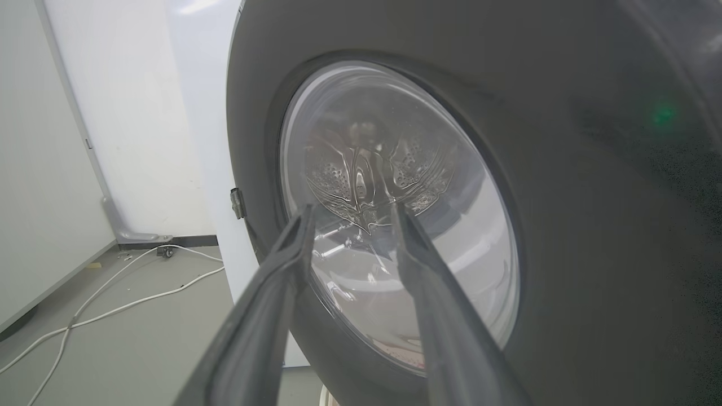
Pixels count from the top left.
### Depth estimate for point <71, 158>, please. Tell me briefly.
Its depth is about 91.3 cm.

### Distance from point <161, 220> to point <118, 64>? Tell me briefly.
Around 58.4 cm.

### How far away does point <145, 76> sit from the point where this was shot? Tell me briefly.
It's 90.1 cm away.

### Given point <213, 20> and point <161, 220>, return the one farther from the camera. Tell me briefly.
Point <161, 220>, I'd say.

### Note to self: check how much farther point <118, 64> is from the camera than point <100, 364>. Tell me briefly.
Looks like 20.7 cm.

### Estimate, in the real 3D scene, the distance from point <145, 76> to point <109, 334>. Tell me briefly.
About 80.6 cm.

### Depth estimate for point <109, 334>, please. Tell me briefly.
Estimated at 75.8 cm.

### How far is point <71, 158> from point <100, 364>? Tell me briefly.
About 69.4 cm, straight-line.

